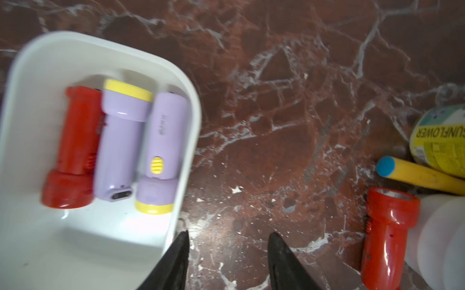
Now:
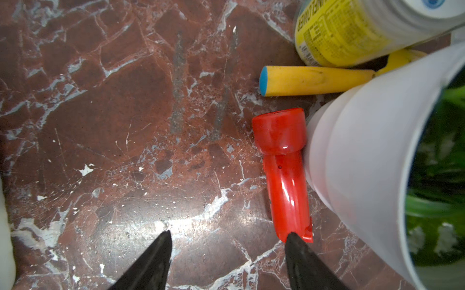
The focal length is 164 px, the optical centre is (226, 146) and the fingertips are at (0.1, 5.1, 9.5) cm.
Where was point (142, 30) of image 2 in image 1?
[306, 106]
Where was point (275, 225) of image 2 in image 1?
[363, 275]
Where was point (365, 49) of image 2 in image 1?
out of view
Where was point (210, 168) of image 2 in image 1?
[322, 214]
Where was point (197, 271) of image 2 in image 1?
out of view
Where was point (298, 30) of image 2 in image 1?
[418, 137]
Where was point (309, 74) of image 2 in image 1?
[426, 174]
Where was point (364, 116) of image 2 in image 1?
out of view
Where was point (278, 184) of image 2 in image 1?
[381, 247]
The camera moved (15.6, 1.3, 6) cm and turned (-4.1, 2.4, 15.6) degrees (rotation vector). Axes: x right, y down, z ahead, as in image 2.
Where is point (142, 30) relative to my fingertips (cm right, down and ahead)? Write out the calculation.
Same point in image 1: (306, 106)
Lens distortion: small
With the camera's turn undone = (306, 106) rotated by (4.1, -2.4, -15.6) degrees = (284, 75)
Parallax in x = 284 - 142 = 142 px
Pixels from centre = 284 - 226 = 58 px
Depth = (focal length * move right - pixels from centre * move ahead) / parallax = (164 * 15.6 - 58 * 6) / 142 = (2558.4 - 348) / 142 = 2210.4 / 142 = 15.6 cm
Right of the camera ~ -8.1 cm
Down from the camera ~ -10.3 cm
Offset = (right, down, depth) - fingertips = (-8.1, -10.3, 15.6) - (0.1, 5.1, 9.5) = (-8.2, -15.4, 6.1) cm
Would closing now pinch that exact spot? no
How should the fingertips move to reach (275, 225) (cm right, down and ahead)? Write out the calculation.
Same point in image 1: (363, 275)
Lens distortion: small
With the camera's turn undone = (363, 275) rotated by (4.1, -2.4, -15.6) degrees = (372, 216)
Parallax in x = 372 - 275 = 97 px
Pixels from centre = 372 - 226 = 146 px
Depth = (focal length * move right - pixels from centre * move ahead) / parallax = (164 * 15.6 - 146 * 6) / 97 = (2558.4 - 876) / 97 = 1682.4 / 97 = 17.3 cm
Right of the camera ~ 5.1 cm
Down from the camera ~ 7.9 cm
Offset = (right, down, depth) - fingertips = (5.1, 7.9, 17.3) - (0.1, 5.1, 9.5) = (5.0, 2.8, 7.8) cm
Would closing now pinch that exact spot? no
